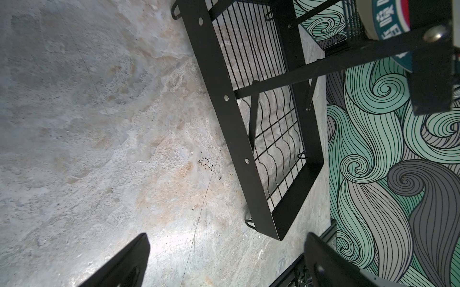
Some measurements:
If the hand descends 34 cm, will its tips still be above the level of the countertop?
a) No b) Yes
a

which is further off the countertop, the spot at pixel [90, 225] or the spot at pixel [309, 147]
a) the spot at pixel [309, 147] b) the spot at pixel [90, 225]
a

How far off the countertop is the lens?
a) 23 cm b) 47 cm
a

